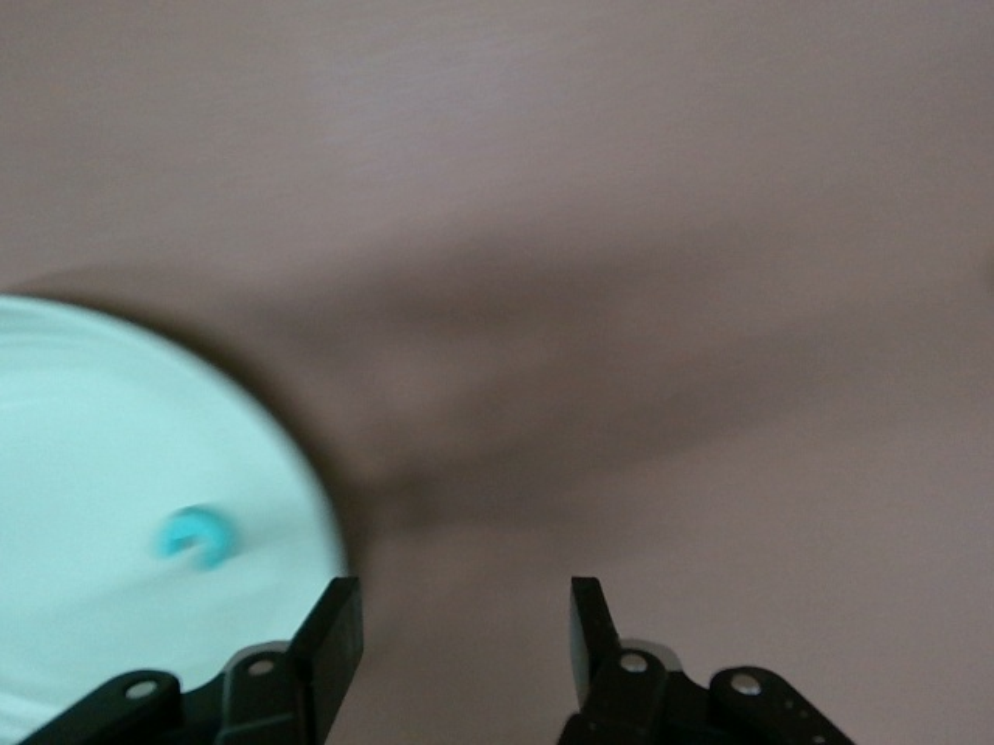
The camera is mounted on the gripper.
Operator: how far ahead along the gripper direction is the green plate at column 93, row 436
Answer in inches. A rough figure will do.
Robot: Looks like 2 inches.
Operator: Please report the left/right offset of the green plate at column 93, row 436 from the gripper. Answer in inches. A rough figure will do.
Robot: Roughly 5 inches left.
